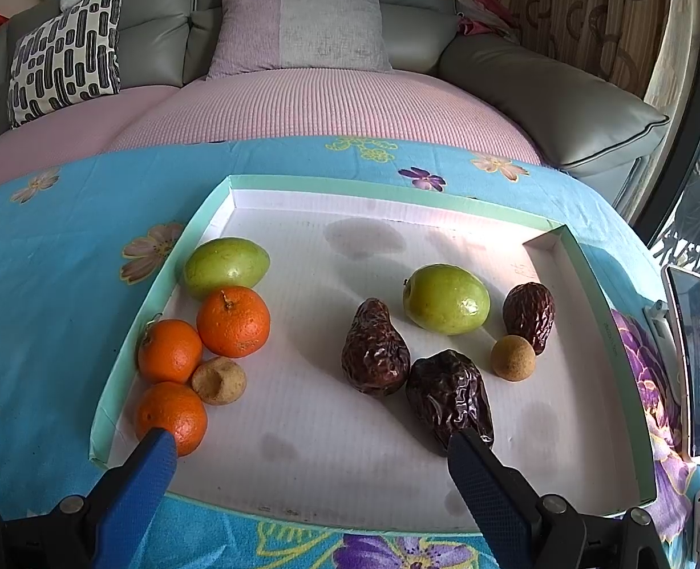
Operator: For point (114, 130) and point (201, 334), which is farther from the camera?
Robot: Point (114, 130)
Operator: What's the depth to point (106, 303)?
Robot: 20.1 cm
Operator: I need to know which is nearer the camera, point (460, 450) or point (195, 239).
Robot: Point (460, 450)
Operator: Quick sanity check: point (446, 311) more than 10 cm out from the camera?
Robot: Yes
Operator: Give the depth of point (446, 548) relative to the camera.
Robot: 12.2 cm
